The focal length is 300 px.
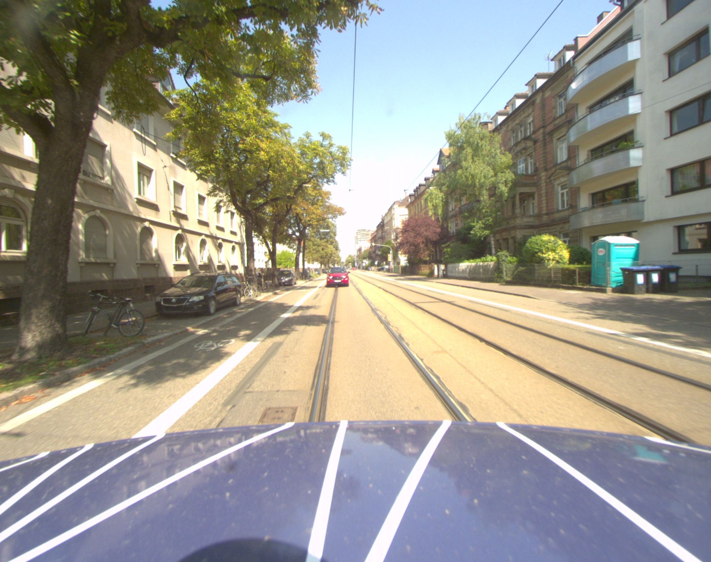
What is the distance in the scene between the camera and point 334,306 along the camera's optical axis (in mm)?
12781

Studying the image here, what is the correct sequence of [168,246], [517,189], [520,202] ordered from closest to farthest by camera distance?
[168,246] < [517,189] < [520,202]

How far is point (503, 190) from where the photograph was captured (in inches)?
958

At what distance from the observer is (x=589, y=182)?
1981 centimetres

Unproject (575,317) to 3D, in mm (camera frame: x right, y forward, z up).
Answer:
(6400, 9213, -1035)

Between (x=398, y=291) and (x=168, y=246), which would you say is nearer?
(x=168, y=246)

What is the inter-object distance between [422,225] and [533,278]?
24.1 meters

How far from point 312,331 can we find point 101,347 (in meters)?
4.63

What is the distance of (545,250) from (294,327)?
48.8 feet

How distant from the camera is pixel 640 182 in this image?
55.1 ft

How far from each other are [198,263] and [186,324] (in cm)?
1149

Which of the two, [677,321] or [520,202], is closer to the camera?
[677,321]

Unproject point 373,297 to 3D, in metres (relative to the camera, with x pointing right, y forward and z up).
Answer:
(0.85, 15.55, -0.82)

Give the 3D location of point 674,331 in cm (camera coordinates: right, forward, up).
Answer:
(724, 728, -113)

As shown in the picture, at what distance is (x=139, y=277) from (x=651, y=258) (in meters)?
26.0

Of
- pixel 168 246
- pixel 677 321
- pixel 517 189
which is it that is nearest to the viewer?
pixel 677 321

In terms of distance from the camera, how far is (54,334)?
16.7 ft

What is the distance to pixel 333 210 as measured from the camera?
35.7 m

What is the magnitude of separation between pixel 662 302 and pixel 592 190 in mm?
12789

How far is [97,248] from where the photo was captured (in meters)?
11.4

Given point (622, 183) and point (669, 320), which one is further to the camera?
point (622, 183)

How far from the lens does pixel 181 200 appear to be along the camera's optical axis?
17.7 m

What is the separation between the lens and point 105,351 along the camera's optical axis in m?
6.13
